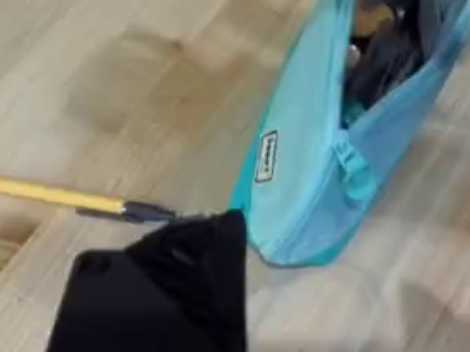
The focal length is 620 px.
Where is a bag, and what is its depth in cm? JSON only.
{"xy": [318, 164], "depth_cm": 33.0}
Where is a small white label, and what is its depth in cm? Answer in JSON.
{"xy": [265, 154], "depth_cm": 37.1}
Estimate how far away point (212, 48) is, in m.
0.455
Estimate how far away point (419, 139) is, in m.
0.438
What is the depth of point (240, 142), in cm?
43.2
